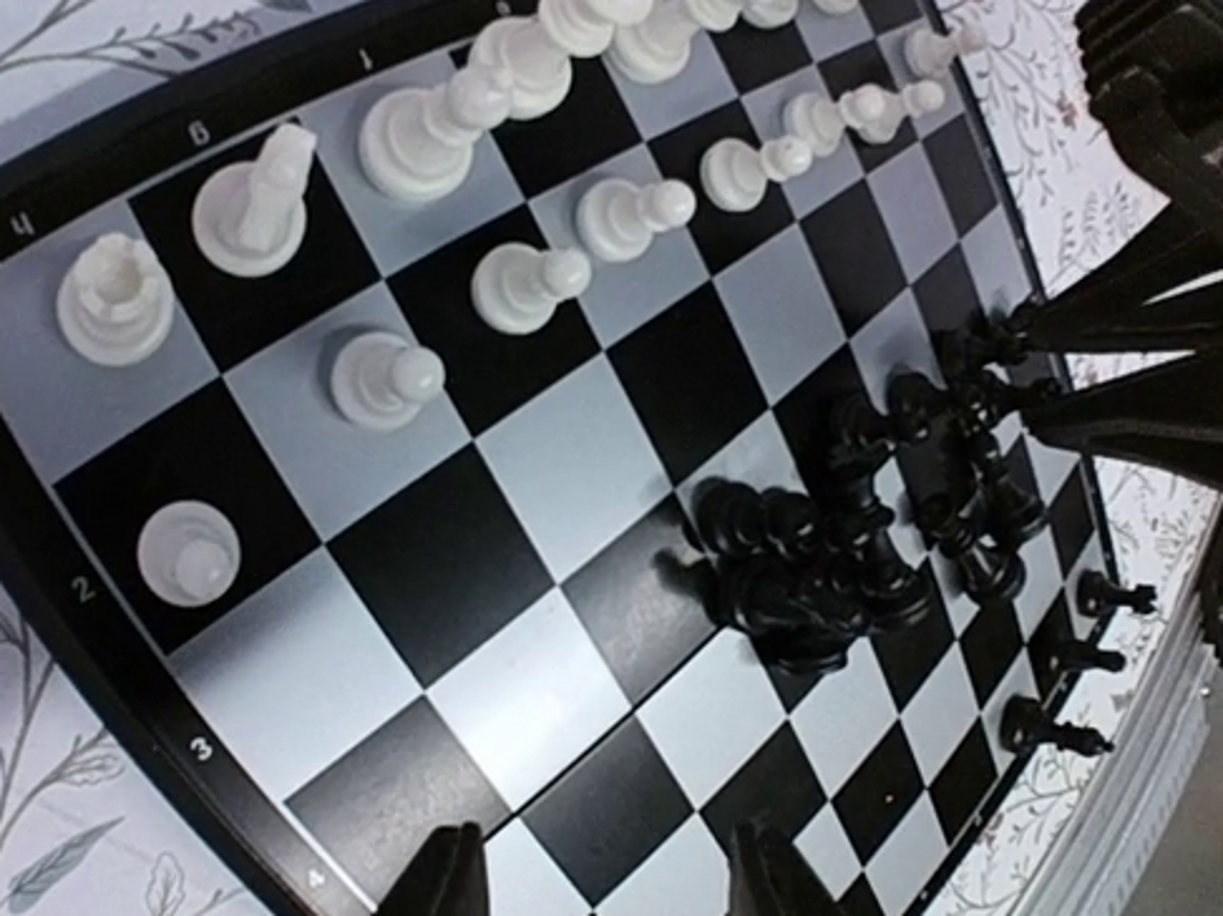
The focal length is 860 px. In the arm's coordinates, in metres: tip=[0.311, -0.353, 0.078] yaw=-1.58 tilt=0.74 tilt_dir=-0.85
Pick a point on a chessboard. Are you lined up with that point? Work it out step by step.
Chessboard: at (459, 630)
Where the gripper would land if lowered straight down: (427, 734)
Error right in the image ≈ 0.007 m
Error up in the image ≈ 0.018 m
Image right, in the arm's axes = (cos(yaw), sin(yaw)) = (cos(-1.58), sin(-1.58)) = (-0.009, -1.000)
Image up, in the arm's axes = (-sin(yaw), cos(yaw)) = (1.000, -0.009)
Move = error right × image right + error up × image up = 0.007 × (-0.009, -1.000) + 0.018 × (1.000, -0.009) = (0.018, -0.007) m
Goal = tip + move = (0.311, -0.353) + (0.018, -0.007) = (0.329, -0.360) m
Length of the move = √(0.018² + (-0.007)²) = 0.019 m
Lined up (within 0.02 m)? 0.019 < 0.02, so yes
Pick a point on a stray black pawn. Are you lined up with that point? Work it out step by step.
Stray black pawn: at (1098, 597)
Where the gripper would land if lowered straight down: (427, 734)
Error right in the image ≈ 0.245 m
Error up in the image ≈ -0.006 m (measured in the arm's xy plane; from this camera angle, the point appears above the landing spot)
Image right, in the arm's axes = (cos(yaw), sin(yaw)) = (cos(-1.58), sin(-1.58)) = (-0.009, -1.000)
Image up, in the arm's axes = (-sin(yaw), cos(yaw)) = (1.000, -0.009)
Move = error right × image right + error up × image up = 0.245 × (-0.009, -1.000) + (-0.006) × (1.000, -0.009) = (-0.008, -0.245) m
Goal = tip + move = (0.311, -0.353) + (-0.008, -0.245) = (0.303, -0.598) m
Length of the move = √((-0.008)² + (-0.245)²) = 0.245 m
Lined up (within 0.02 m)? 0.245 ≥ 0.02, so no
